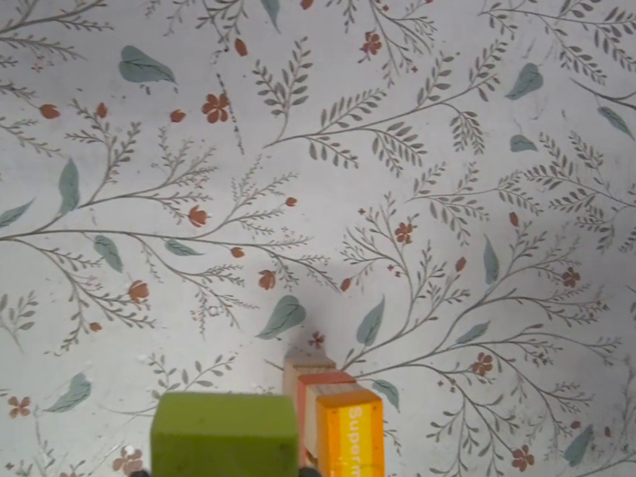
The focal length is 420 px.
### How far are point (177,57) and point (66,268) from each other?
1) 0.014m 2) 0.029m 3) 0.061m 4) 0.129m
4

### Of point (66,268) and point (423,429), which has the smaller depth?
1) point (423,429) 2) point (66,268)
2

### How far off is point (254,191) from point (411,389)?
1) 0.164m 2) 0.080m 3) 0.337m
1

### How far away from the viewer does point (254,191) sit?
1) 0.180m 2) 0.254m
2

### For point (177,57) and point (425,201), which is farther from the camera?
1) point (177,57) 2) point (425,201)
2

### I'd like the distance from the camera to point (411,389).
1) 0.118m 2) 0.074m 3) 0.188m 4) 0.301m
4

